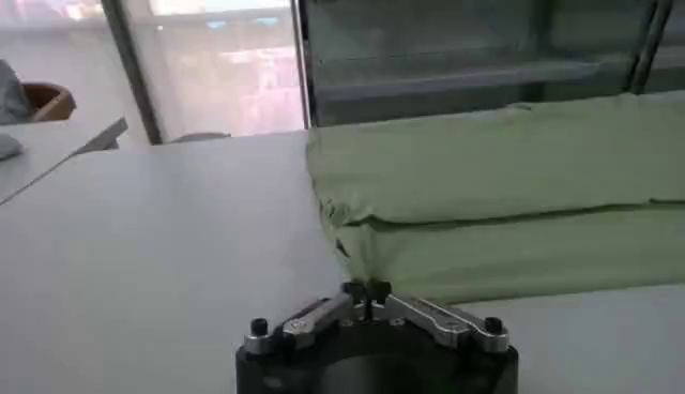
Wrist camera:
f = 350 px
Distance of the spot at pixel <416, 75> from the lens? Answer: It's roughly 101.6 cm from the lens.
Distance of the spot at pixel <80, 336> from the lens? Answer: It's roughly 20.1 cm from the lens.
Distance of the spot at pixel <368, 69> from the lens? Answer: It's roughly 105.3 cm from the lens.
